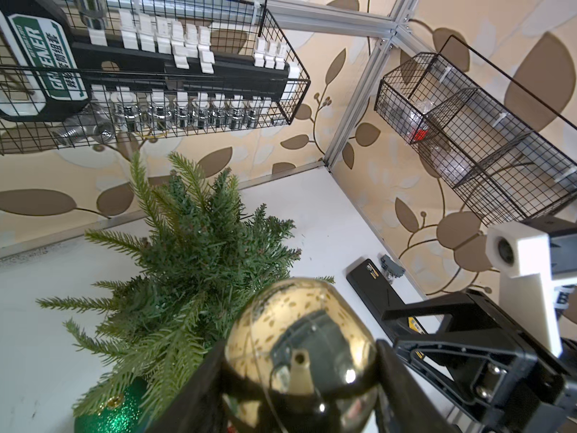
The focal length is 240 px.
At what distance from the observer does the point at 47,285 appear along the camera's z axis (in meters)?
0.481

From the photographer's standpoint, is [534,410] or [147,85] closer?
[534,410]

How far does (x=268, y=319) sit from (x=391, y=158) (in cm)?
73.2

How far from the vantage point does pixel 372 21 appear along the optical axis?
52.3 cm

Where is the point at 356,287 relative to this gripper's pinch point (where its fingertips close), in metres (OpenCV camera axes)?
(0.171, 0.123, 0.523)

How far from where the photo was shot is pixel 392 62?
0.608 meters

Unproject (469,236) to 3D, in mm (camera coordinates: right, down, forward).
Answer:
(457, 47, 581)

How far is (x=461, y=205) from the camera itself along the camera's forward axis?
580mm

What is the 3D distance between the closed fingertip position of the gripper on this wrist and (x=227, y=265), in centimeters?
13.4

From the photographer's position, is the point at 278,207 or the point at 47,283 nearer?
the point at 47,283

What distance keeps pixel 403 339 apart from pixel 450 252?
568 millimetres

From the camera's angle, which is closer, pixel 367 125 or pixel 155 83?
pixel 155 83

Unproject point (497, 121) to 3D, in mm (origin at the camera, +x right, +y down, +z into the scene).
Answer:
(407, -172, 444)

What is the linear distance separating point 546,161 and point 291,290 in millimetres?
579

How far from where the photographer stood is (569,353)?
15.7cm

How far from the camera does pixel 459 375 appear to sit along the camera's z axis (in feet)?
0.574

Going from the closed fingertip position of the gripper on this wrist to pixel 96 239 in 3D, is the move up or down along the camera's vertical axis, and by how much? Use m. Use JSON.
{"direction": "up", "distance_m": 0.032}

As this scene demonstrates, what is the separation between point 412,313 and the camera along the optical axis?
218 millimetres

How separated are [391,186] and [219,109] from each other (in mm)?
574

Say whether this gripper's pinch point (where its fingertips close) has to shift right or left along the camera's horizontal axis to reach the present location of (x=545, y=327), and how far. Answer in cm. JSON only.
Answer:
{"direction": "right", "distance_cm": 17.0}

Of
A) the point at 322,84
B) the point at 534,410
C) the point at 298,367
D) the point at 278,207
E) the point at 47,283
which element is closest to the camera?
the point at 298,367

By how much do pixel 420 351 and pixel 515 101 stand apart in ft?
1.672

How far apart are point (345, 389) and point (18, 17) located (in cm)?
32.4

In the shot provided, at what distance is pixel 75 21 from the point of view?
0.760 feet

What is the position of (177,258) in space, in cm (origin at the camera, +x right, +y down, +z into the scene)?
(-9.0, 3.3, 20.4)

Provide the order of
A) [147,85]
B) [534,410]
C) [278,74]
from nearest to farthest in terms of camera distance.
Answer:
[534,410] < [147,85] < [278,74]

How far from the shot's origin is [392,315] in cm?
22.4
